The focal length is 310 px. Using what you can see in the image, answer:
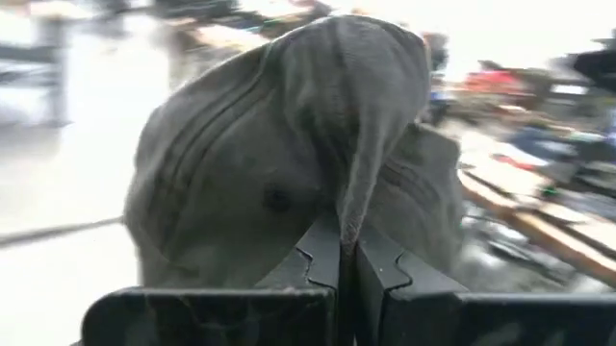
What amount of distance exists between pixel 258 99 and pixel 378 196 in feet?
0.185

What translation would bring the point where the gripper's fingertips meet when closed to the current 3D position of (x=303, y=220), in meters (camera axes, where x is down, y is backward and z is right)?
(-0.003, -0.003, -0.012)

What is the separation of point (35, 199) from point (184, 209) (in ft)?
7.126

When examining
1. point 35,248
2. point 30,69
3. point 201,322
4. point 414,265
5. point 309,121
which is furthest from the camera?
point 30,69

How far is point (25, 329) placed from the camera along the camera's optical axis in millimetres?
1160

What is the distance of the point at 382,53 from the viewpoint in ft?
0.349

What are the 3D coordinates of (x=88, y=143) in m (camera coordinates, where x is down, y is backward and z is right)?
(-0.242, -2.327, -1.673)

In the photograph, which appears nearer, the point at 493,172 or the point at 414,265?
the point at 414,265

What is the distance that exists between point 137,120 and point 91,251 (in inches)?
66.68

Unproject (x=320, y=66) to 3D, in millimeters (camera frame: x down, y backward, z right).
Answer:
(-37, -107, 3)

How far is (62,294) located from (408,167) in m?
1.690

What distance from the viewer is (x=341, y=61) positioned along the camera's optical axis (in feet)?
0.341

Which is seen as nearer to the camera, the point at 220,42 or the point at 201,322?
the point at 201,322

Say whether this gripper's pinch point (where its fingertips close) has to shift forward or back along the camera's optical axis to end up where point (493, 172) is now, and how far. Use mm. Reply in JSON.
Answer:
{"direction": "forward", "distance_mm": 1656}

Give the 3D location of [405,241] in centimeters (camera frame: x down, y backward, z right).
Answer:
(2.4, -11.5, 3.5)

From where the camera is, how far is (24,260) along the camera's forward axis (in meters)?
1.383

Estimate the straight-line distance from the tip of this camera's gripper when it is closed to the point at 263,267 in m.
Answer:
0.031

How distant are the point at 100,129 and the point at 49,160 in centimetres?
61.3

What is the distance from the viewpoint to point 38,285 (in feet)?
4.294

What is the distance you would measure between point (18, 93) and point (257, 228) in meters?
3.202

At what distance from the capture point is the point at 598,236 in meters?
1.324

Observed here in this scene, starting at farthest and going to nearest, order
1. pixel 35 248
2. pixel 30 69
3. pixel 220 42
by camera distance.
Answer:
pixel 220 42 → pixel 30 69 → pixel 35 248

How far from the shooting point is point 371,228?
0.090 metres

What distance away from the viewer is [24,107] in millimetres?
2395

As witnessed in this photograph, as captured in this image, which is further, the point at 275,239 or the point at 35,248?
the point at 35,248

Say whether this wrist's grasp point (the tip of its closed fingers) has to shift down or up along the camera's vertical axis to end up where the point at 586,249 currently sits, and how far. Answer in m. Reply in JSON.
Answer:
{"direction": "down", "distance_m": 0.285}

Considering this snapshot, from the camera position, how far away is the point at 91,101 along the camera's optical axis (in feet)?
9.568
